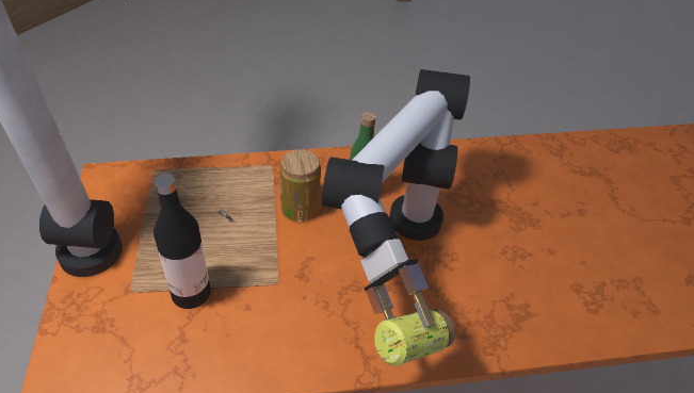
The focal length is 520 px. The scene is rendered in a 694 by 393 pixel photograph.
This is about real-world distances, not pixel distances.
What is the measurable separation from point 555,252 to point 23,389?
1051 mm

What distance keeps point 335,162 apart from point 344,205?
0.246 ft

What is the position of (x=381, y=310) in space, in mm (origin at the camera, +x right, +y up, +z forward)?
(55, -185, 853)

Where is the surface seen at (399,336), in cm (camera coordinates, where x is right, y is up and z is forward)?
(7.5, -20.1, 76.2)

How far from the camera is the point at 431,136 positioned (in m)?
1.021

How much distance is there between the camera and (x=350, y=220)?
2.865 feet

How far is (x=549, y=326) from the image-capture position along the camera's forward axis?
1017mm

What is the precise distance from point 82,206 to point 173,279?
219mm

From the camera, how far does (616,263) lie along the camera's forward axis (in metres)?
1.140

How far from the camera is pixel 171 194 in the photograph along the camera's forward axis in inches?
31.31

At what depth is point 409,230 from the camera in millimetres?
1120

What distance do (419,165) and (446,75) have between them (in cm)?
18.3

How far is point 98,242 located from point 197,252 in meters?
0.227

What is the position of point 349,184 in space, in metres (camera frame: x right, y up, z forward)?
(0.003, 0.020, 0.870)

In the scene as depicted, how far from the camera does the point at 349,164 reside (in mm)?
887

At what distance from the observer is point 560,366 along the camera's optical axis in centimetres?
96.5

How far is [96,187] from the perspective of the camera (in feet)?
3.874
